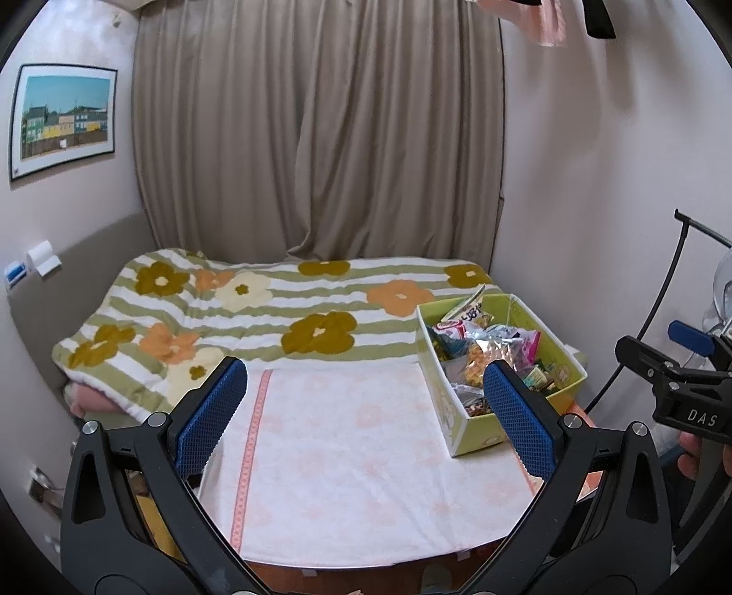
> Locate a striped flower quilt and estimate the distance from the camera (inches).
(256, 316), 42.3 inches
